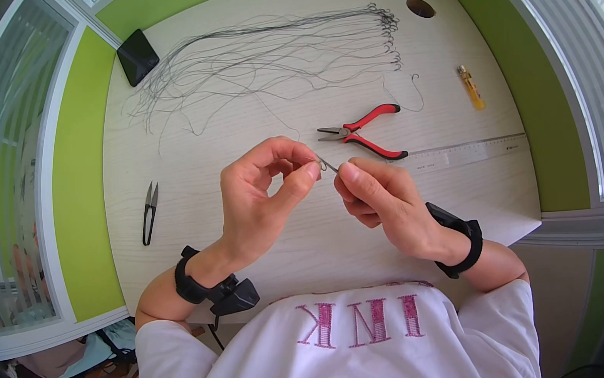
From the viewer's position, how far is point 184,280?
8.54 inches

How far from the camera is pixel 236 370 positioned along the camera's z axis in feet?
0.540

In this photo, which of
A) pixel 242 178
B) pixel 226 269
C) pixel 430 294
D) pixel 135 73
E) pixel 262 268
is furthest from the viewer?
pixel 135 73

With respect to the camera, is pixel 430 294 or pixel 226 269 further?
pixel 430 294

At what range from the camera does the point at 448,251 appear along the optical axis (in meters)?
0.184

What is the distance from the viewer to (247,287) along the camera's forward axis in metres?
0.252

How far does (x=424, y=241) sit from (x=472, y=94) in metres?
0.289

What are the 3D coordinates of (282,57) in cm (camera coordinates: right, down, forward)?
(-3.1, -20.1, 32.4)

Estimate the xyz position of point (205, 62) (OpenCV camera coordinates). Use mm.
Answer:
(-164, -210, 335)

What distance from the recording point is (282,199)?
164 millimetres

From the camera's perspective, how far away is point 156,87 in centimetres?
33.9

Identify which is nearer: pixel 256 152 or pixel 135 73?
pixel 256 152

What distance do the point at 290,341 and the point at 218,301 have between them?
0.347 ft

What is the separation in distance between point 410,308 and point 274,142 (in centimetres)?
21.0

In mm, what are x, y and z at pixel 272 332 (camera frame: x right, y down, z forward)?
(-29, 144, 205)

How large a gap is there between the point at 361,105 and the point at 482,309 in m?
0.316

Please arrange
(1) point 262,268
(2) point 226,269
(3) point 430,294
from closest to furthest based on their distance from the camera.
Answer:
(2) point 226,269, (3) point 430,294, (1) point 262,268

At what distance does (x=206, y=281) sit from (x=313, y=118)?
0.240 m

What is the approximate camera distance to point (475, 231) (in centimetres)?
20.7

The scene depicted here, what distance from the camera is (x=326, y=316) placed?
217mm

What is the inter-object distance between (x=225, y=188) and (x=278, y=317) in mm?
149

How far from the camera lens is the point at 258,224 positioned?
170 millimetres
